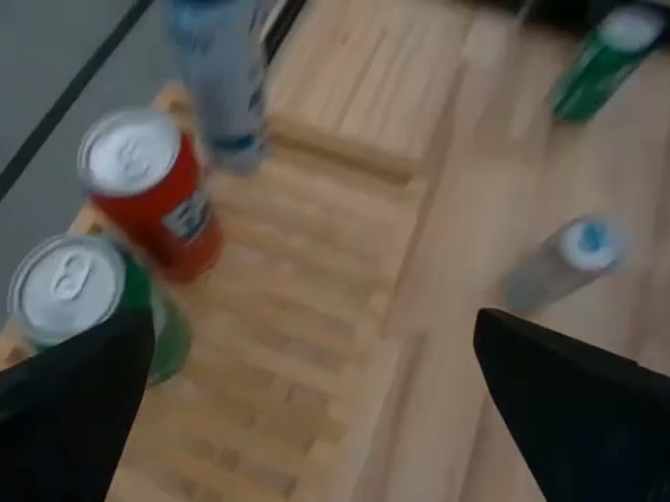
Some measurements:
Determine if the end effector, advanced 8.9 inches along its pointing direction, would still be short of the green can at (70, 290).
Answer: No
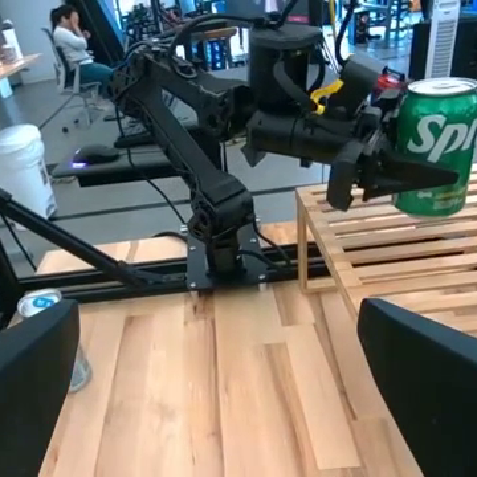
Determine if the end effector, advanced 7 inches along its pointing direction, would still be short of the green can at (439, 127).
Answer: Yes
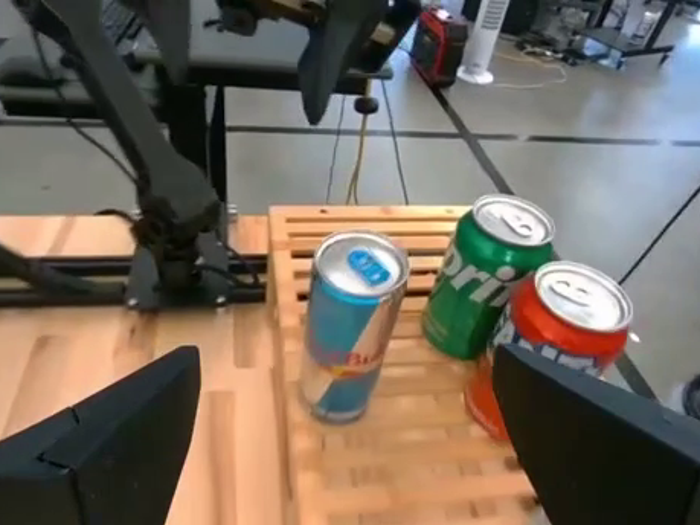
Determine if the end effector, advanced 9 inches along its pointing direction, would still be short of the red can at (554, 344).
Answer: No
